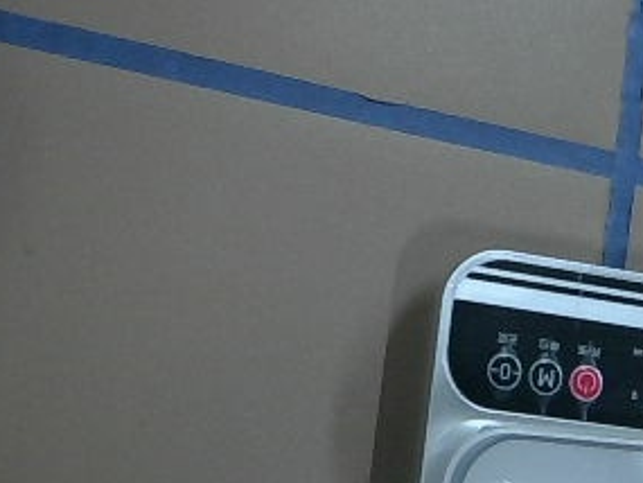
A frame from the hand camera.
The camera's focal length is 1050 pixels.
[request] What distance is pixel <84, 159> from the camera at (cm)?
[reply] 32.7 centimetres
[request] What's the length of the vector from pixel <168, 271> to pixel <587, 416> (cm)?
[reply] 14.6 centimetres
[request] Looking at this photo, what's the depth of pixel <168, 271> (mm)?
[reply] 332 millimetres
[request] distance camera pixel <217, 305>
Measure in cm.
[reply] 33.6 centimetres
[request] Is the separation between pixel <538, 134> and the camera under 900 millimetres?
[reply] Yep
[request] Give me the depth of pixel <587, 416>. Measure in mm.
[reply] 349 millimetres
